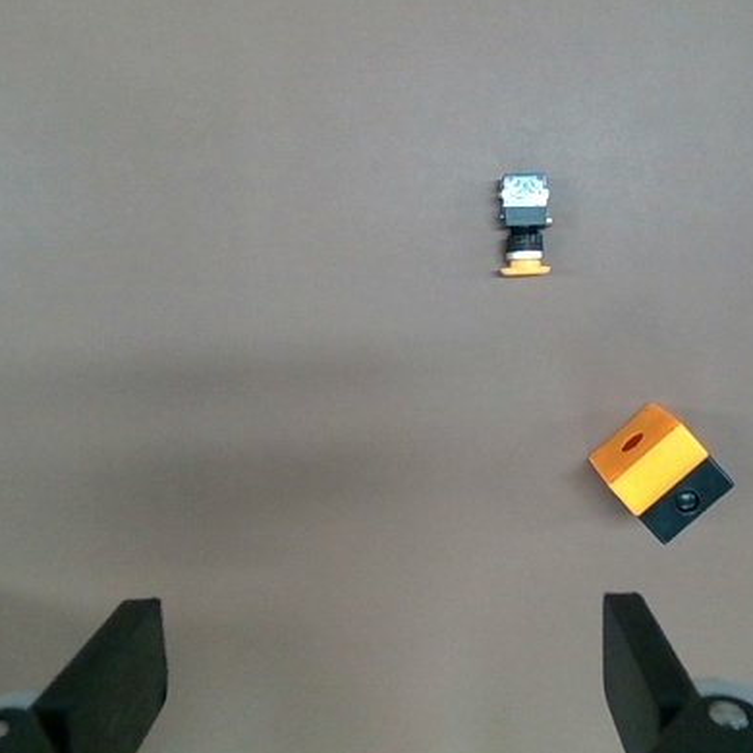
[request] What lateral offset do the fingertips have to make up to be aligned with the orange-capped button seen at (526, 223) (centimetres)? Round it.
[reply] About 9 cm to the right.
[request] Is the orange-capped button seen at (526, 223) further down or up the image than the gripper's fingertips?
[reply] The orange-capped button seen at (526, 223) is further up in the image.
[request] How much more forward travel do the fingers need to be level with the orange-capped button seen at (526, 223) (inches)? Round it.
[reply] It's 17 in.
